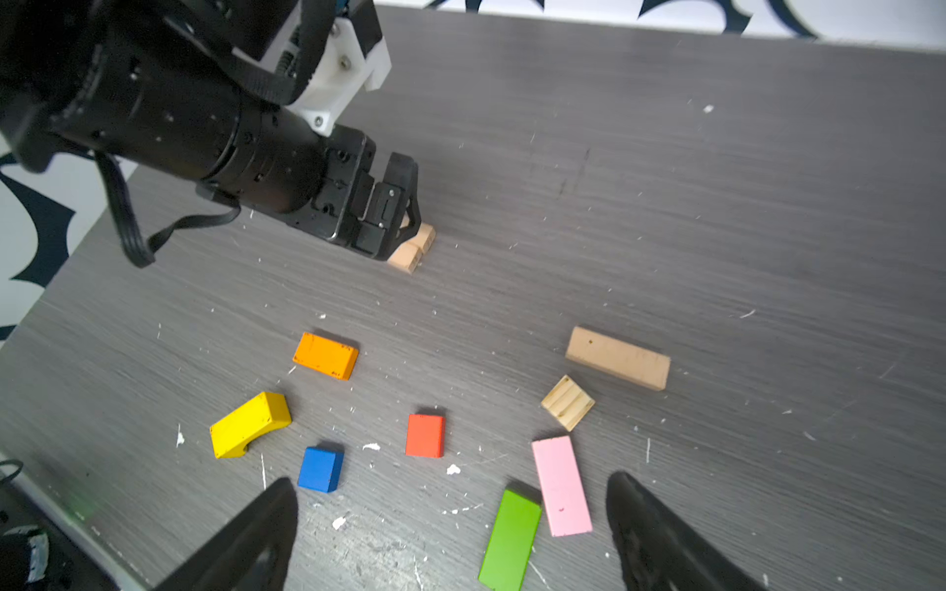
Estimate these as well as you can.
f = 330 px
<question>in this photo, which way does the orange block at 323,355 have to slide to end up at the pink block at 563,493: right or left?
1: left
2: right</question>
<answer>2</answer>
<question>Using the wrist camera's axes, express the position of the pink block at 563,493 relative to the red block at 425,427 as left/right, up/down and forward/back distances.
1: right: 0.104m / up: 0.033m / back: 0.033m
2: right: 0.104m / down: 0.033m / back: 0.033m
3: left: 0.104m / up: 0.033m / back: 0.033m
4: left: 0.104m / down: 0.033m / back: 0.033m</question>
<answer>2</answer>
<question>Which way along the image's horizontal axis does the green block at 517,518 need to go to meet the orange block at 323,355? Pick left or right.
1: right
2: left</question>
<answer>2</answer>
